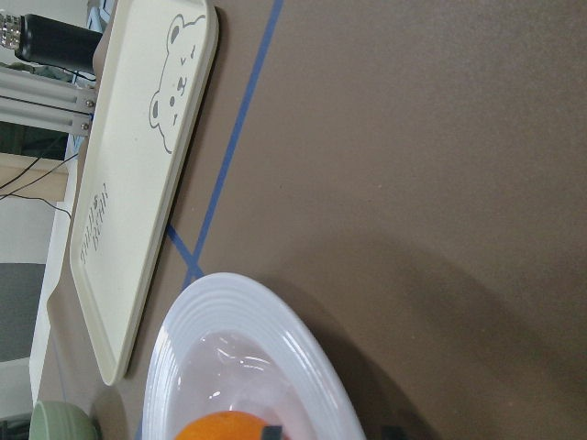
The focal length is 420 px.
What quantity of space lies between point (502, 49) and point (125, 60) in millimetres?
444

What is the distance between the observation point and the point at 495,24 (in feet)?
0.49

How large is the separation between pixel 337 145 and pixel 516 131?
0.08 meters

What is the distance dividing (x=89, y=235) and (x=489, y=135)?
52.8 centimetres

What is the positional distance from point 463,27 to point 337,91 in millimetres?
66

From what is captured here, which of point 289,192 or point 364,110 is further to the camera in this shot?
point 289,192

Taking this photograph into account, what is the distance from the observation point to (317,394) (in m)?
0.15

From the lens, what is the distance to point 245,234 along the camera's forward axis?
263mm

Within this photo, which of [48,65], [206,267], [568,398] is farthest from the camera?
[48,65]

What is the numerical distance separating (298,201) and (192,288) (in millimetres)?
75

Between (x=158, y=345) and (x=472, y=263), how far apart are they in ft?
0.64

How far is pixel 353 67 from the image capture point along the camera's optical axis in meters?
0.20

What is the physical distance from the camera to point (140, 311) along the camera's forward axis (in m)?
0.38

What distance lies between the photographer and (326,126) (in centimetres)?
21.2

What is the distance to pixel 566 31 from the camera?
0.429 ft

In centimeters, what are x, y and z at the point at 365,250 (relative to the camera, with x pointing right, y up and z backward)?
(3.2, -1.4, -18.7)

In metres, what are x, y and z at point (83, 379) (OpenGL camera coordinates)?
(-0.264, -0.201, -0.528)

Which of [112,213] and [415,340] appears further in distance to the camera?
[112,213]

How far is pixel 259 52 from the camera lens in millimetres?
265

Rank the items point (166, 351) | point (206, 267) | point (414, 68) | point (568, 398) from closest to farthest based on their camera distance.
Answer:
point (568, 398)
point (414, 68)
point (166, 351)
point (206, 267)

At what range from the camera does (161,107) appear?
1.256ft

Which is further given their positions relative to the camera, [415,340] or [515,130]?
[415,340]

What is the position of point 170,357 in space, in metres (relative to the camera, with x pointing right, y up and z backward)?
(-0.073, -0.082, -0.251)
